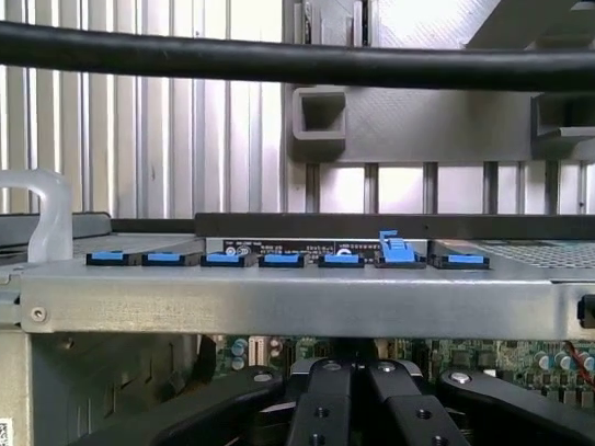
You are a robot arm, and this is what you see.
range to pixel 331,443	7.8 centimeters.
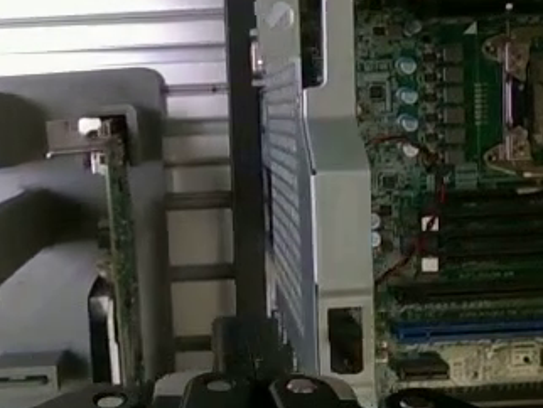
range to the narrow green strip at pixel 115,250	27.4 centimeters.
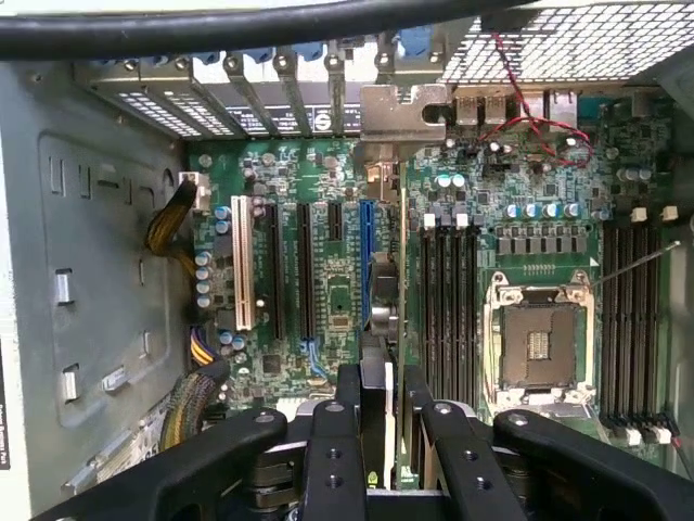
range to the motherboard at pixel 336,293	28.7 centimeters.
